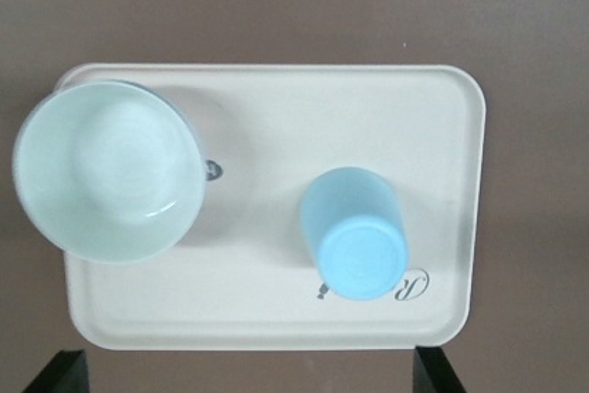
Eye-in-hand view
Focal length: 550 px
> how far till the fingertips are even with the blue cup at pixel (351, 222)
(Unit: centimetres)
17.0 centimetres
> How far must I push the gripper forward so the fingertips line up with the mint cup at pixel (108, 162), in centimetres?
22.5 centimetres
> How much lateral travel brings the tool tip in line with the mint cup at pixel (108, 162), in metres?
Left by 0.116 metres
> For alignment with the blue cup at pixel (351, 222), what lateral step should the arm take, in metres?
Right by 0.048 metres
